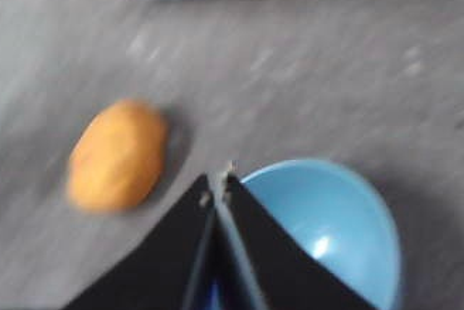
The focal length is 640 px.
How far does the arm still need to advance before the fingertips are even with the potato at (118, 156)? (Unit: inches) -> 11.3 inches.
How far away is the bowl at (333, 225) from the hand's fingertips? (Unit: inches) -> Looks like 10.2 inches.
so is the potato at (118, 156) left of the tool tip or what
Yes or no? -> yes
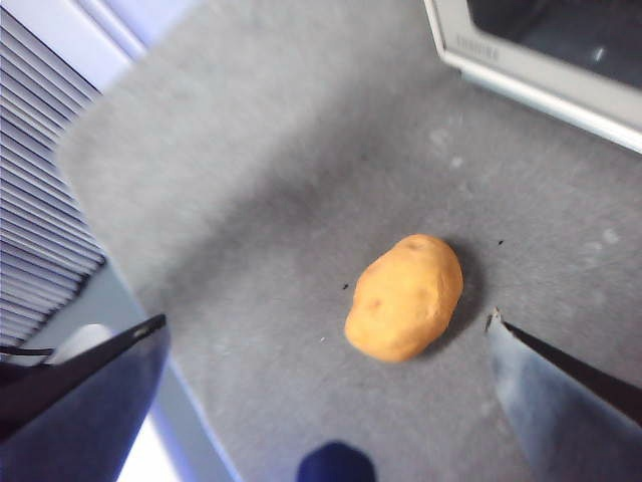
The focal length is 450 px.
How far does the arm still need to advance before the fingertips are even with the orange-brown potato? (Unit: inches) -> 5.4 inches.
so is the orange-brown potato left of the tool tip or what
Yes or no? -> no
